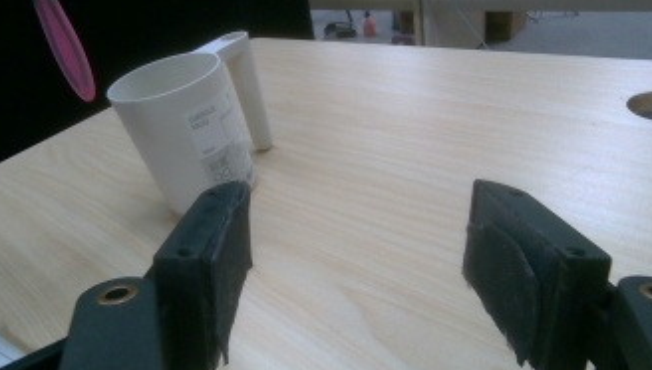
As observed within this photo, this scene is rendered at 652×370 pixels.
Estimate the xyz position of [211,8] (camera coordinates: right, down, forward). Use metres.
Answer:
(-0.270, -0.416, 1.012)

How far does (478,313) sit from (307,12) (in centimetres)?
121.5

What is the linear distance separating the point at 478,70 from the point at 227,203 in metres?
0.391

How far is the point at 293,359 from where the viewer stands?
8.02 inches

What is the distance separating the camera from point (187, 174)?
283 millimetres

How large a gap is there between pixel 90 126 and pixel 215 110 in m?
0.300

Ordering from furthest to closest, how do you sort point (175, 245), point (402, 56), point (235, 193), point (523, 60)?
point (402, 56) → point (523, 60) → point (235, 193) → point (175, 245)

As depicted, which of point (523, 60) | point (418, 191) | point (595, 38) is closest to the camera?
point (418, 191)

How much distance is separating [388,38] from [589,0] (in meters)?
1.015

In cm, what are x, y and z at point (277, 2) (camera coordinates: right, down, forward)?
(-13.3, -49.5, 117.0)

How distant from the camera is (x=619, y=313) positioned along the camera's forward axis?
0.215ft

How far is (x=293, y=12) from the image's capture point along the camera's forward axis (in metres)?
1.220

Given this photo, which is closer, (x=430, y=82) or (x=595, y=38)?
(x=430, y=82)

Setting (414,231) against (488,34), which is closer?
(414,231)

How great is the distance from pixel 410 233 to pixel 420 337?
0.230 ft

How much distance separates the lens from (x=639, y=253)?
215 mm

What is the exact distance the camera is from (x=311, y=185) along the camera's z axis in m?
0.315

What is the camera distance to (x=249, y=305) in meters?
0.235

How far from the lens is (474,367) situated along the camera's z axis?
0.184 m

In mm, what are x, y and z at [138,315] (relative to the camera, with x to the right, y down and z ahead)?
(-27, 19, 61)

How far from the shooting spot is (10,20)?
0.710m

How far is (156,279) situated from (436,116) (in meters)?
0.325

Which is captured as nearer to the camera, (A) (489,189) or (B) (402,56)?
(A) (489,189)
